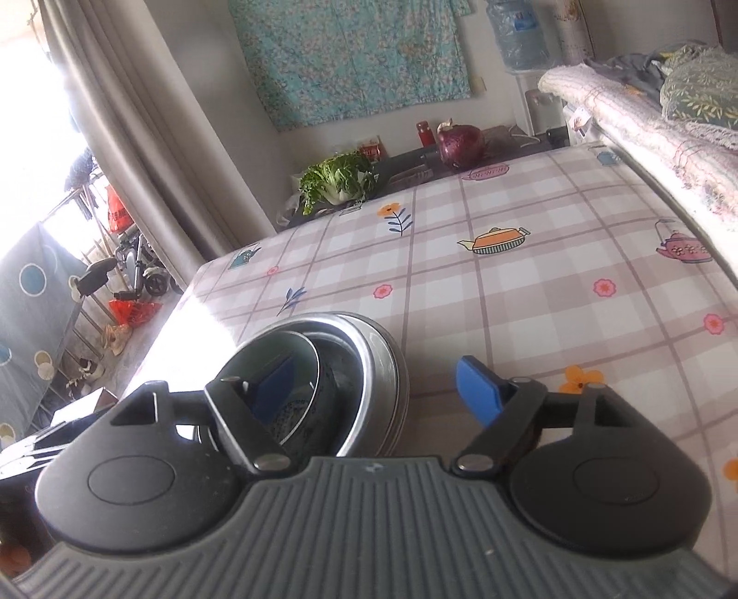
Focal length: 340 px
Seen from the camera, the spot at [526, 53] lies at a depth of 1.4 metres.
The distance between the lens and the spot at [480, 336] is 0.3 metres.
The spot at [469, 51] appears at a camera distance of 1.6 metres.
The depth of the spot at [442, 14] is 1.5 metres.
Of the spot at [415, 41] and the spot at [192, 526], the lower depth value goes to the spot at [192, 526].
